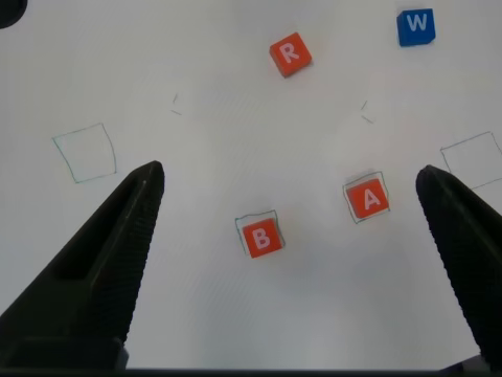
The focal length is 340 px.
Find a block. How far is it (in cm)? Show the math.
Position in the image: (290, 52)
Edges: (275, 63), (305, 46)
Size in the image = sqrt((305 - 275)^2 + (63 - 46)^2) = 34 px
Real size ≈ 3.2 cm
Depth = focal length * real size / size in the image = 340 * 3.2 / 34 = 32.0 cm
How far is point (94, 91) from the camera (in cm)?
32.3
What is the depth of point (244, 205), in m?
0.33
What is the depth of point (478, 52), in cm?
34.1
